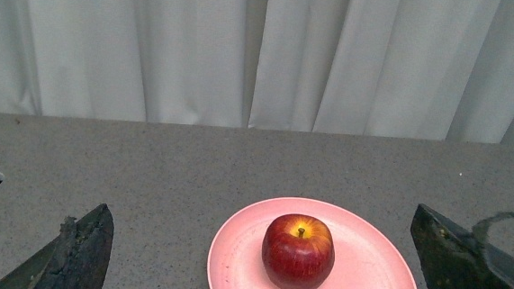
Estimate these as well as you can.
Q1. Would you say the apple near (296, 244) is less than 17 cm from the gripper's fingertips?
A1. no

